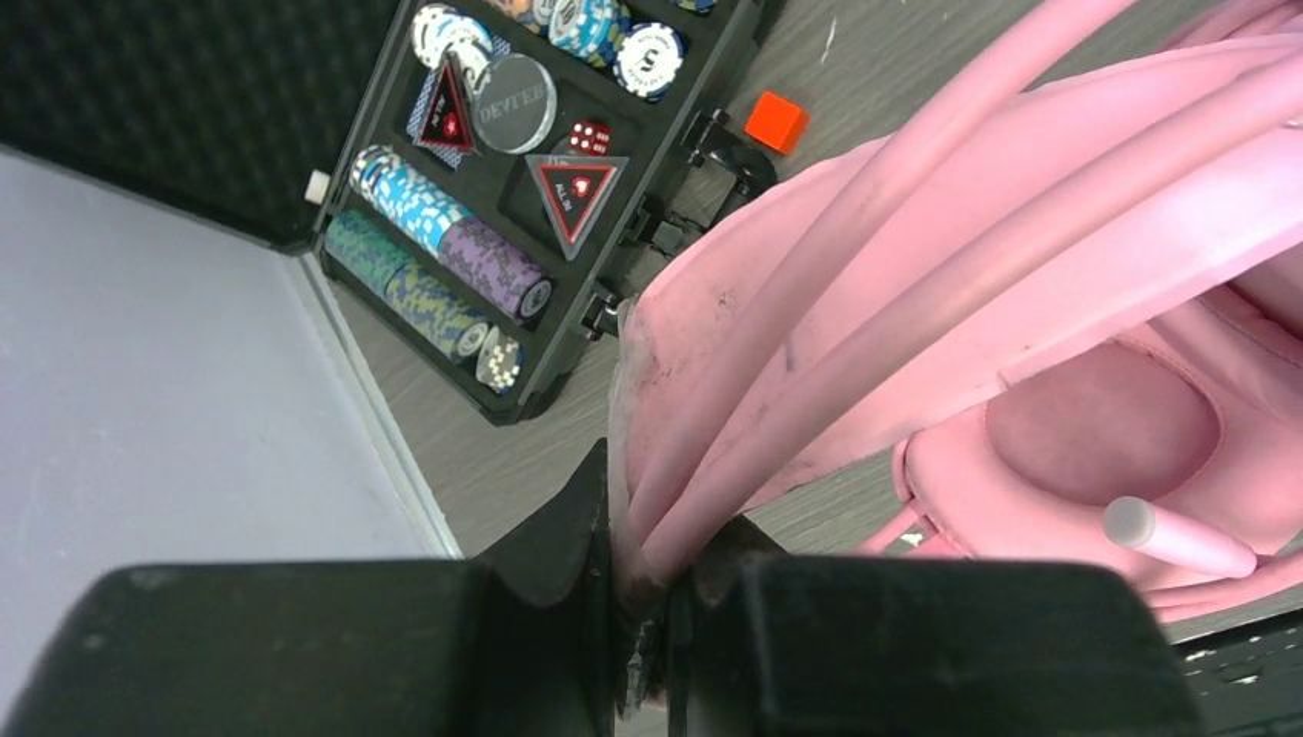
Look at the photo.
To reach the small red cube seen at (776, 120) in this image, which way should the pink headset seen at (1107, 415) go vertically? Answer in JSON.
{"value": "up"}

Is the small red cube seen at (776, 120) too big across to fit between gripper fingers set to 4.7 centimeters? Answer in JSON.
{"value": false}

Direction check: does moving the case seen at (354, 92) to the small red cube seen at (776, 120) mean going left or right in the image? Answer in JSON.
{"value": "right"}

Which way along the image's horizontal axis does the pink headset seen at (1107, 415) need to go to meet the small red cube seen at (776, 120)? Reply with left or right. Answer in JSON.
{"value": "left"}

Relative to the camera, is the small red cube seen at (776, 120) closer or farther than the pink headset seen at (1107, 415)? Answer in JSON.
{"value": "farther"}

